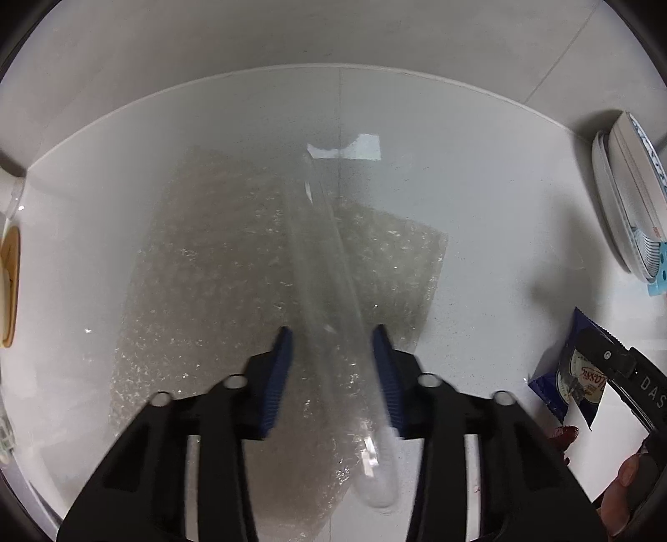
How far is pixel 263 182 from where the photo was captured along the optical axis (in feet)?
0.442

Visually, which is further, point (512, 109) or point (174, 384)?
point (512, 109)

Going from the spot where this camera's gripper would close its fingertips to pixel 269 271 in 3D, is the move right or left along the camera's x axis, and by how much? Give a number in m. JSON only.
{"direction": "left", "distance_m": 0.031}

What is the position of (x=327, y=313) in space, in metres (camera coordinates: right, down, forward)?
(-0.002, 0.019, 0.125)

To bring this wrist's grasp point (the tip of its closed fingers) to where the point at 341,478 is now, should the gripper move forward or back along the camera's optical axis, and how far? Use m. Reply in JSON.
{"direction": "back", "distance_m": 0.019}

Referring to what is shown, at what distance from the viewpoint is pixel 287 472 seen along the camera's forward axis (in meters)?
0.111

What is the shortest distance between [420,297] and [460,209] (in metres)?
0.060

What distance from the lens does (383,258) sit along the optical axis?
0.130 m

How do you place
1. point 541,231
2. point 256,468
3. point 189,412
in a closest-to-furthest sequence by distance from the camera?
point 189,412
point 256,468
point 541,231

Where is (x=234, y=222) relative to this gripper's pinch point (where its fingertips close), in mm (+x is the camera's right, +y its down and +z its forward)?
(-52, -63, 0)

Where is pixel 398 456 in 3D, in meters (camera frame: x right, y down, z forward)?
(0.038, 0.103, 0.115)

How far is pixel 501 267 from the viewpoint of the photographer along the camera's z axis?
0.132 metres

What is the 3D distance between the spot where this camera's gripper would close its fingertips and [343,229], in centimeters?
5.9

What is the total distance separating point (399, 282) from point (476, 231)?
6.0cm

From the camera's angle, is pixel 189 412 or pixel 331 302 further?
pixel 331 302

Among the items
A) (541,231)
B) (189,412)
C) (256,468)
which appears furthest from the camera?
(541,231)

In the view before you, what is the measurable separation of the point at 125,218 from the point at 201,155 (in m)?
0.069

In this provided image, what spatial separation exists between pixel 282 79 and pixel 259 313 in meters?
0.166

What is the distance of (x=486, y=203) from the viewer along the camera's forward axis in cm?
13.8

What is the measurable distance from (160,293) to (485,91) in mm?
296

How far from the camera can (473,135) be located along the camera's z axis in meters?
0.146

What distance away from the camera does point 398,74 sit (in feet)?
0.502

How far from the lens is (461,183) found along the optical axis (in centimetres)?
13.9

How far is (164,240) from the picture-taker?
0.128 meters

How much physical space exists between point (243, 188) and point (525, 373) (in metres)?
0.211

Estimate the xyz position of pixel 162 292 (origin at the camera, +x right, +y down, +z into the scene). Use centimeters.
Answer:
(-9.6, 1.0, 12.4)

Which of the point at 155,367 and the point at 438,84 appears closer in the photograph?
the point at 155,367
